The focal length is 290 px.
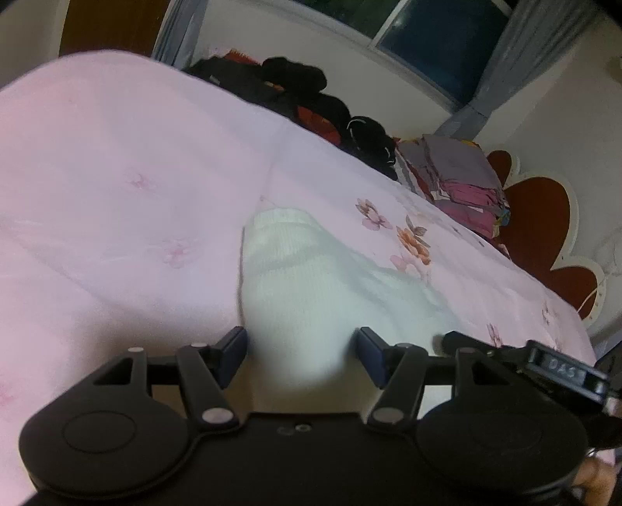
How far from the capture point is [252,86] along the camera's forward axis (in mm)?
815

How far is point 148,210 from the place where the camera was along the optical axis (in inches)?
7.03

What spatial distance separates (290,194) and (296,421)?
0.776 ft

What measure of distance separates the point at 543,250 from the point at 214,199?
5.668 feet

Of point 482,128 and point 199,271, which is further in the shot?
point 482,128

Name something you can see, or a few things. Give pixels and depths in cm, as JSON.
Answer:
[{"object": "pink floral bed", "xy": [117, 175], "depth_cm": 17.7}, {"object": "white knit garment", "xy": [296, 280], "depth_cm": 16.4}]

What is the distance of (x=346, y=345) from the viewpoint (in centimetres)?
14.8

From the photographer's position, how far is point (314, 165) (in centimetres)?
33.5

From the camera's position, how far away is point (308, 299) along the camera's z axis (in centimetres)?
15.6

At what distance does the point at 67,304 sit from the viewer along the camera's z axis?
113 millimetres

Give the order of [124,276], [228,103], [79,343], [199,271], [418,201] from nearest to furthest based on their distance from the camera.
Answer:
[79,343], [124,276], [199,271], [228,103], [418,201]

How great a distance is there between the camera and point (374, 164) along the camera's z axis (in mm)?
1106

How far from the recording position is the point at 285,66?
1088mm

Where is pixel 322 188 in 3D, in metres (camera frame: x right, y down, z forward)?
(0.018, -0.083, 0.309)

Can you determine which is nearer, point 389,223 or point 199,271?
point 199,271

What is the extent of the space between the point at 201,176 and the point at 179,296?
11.5 centimetres

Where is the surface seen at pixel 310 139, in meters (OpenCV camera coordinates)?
(0.007, -0.177, 0.383)

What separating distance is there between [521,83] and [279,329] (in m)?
2.301
